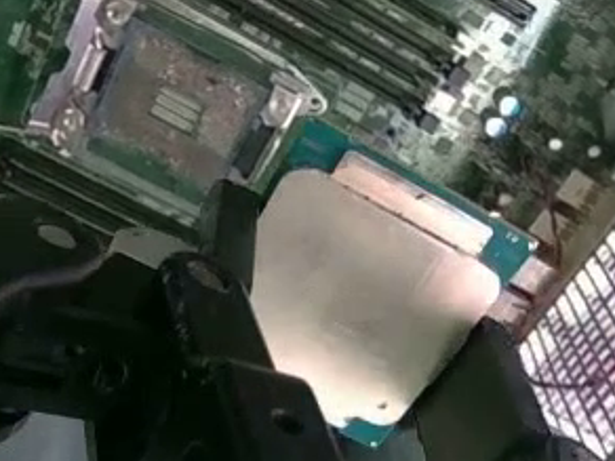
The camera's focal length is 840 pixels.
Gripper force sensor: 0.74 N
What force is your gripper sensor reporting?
0.74 N
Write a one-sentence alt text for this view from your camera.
A black robotic gripper holds a processor with a metal lid above a green circuit board with an empty socket.
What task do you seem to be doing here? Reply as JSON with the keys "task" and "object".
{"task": "installing or removing a processor on a motherboard", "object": "cpu"}
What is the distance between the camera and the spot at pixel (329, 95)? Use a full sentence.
The spot at pixel (329, 95) sits 33.8 cm from the camera.
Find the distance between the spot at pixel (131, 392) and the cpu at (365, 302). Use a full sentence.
Going straight from the spot at pixel (131, 392) to the cpu at (365, 302) covers 5.3 cm.
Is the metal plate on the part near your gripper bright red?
No, the metal plate is silvery, not red.
